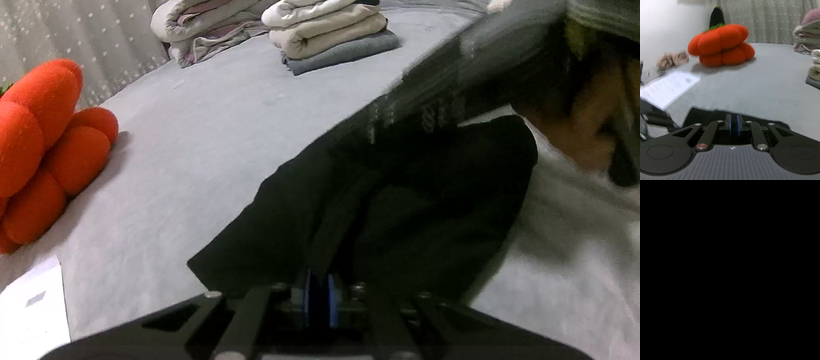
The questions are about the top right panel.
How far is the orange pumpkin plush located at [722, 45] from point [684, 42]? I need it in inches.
Approximately 67.3 inches.

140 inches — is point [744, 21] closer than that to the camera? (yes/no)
yes

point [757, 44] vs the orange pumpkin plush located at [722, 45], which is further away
Point [757, 44] is the more distant one.

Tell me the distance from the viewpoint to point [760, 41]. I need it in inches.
The camera is 81.3 inches from point [760, 41].

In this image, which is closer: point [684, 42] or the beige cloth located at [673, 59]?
The beige cloth located at [673, 59] is nearer.

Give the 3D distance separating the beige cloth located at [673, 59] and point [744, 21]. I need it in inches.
78.3 inches or so.

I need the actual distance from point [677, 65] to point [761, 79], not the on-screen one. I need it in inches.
Looks like 27.1 inches.

